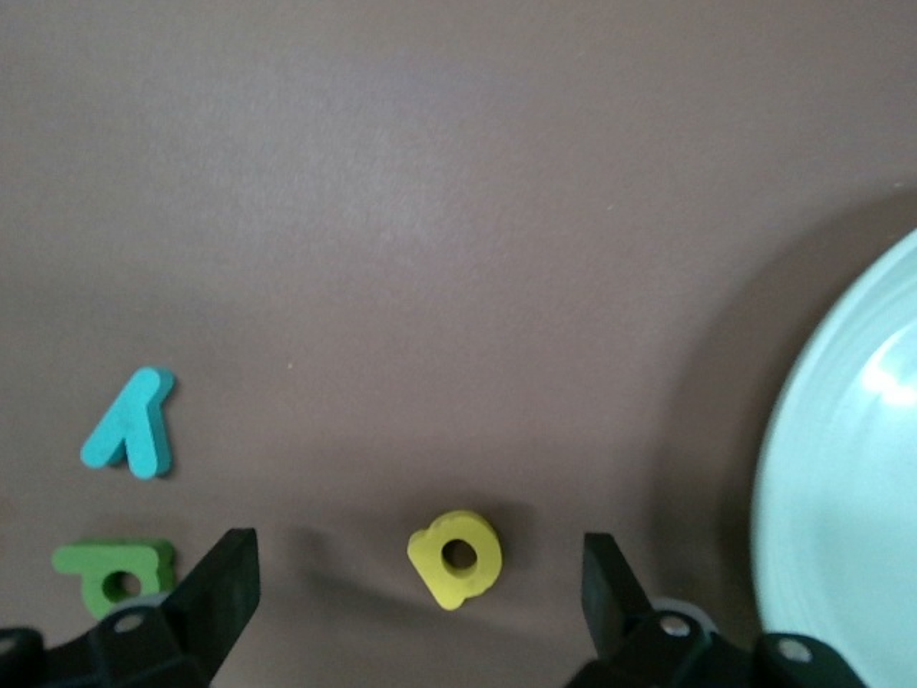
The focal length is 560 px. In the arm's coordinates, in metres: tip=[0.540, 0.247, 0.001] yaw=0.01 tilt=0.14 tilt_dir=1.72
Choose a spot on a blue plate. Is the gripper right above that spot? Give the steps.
Blue plate: at (836, 488)
Where the gripper would land: (425, 548)
Error right in the picture ≈ 0.119 m
Error up in the picture ≈ 0.017 m
Picture right, in the arm's axes = (cos(yaw), sin(yaw)) = (cos(0.01), sin(0.01)) = (1.000, 0.010)
Picture up, in the arm's axes = (-sin(yaw), cos(yaw)) = (-0.010, 1.000)
Move = error right × picture right + error up × picture up = 0.119 × (1.000, 0.010) + 0.017 × (-0.010, 1.000) = (0.119, 0.018) m
New position = tip + move = (0.540, 0.247) + (0.119, 0.018) = (0.659, 0.265) m
Length of the move = √(0.119² + 0.018²) = 0.120 m
Lined up (within 0.02 m)? 0.120 ≥ 0.02, so no
